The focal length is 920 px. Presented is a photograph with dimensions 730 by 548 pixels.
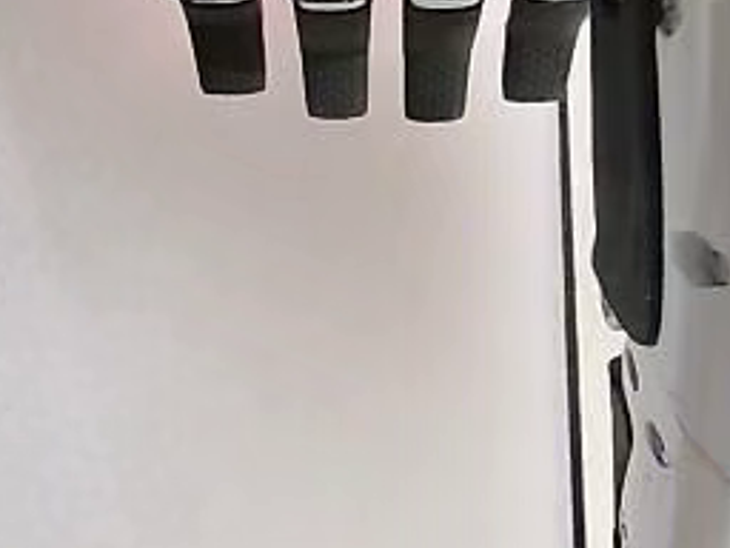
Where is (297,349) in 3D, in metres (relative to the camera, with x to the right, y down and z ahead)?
(-0.078, 0.088, 1.125)

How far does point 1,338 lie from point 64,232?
11.6cm

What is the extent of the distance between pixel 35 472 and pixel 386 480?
0.553 metres

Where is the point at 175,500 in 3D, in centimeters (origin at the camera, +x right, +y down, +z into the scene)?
(-18.1, 21.6, 93.3)

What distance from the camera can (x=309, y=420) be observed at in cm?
113.0

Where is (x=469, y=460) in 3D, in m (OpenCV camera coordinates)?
(0.162, 0.284, 1.464)

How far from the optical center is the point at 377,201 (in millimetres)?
1327

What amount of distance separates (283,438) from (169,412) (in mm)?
176

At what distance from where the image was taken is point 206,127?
1.047 meters

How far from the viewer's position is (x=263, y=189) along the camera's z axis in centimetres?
111.8

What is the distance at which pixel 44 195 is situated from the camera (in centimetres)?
85.1

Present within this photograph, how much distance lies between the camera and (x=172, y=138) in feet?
3.281

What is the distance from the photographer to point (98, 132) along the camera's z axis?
914 millimetres

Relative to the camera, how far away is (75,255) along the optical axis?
875 mm

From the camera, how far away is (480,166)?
1615 mm
